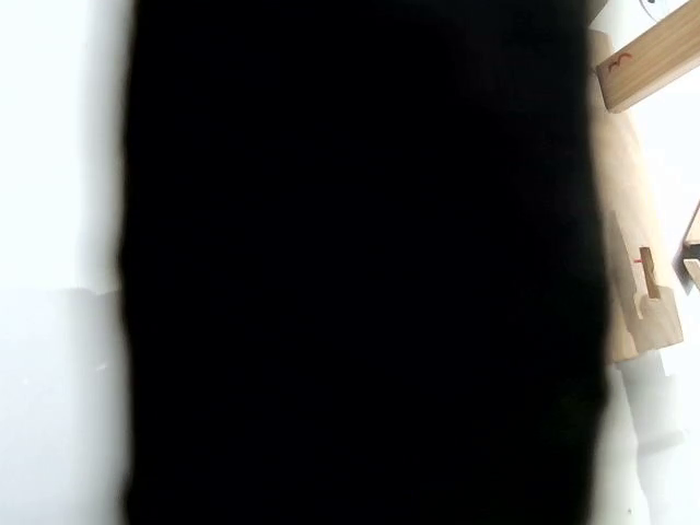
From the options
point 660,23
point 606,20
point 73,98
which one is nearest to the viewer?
point 73,98

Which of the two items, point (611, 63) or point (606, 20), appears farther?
point (606, 20)

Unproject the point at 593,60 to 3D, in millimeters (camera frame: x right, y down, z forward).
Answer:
(141, -121, 189)

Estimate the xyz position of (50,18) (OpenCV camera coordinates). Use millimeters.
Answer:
(-132, -112, 141)

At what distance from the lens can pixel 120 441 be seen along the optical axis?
0.399ft

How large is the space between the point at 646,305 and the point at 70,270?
33.1 centimetres

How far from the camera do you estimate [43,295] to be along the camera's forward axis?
130 mm

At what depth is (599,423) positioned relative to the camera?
0.559 ft

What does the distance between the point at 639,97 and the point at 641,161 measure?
0.044m

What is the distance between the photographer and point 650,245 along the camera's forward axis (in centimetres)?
23.2

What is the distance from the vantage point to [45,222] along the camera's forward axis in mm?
133

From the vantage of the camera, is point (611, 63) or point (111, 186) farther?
point (611, 63)

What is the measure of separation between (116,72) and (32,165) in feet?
0.179

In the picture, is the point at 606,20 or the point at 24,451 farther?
the point at 606,20

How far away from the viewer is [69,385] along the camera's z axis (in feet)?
0.424

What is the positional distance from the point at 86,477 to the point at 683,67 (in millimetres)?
385

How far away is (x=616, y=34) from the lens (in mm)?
314

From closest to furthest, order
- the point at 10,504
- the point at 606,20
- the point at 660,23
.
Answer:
1. the point at 10,504
2. the point at 660,23
3. the point at 606,20

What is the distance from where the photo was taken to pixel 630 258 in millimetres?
221

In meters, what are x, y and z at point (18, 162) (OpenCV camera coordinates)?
(-0.134, -0.044, 0.132)

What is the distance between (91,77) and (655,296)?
352 mm

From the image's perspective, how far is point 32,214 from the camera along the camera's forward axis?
13.2cm

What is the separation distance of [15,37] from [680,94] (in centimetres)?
54.5
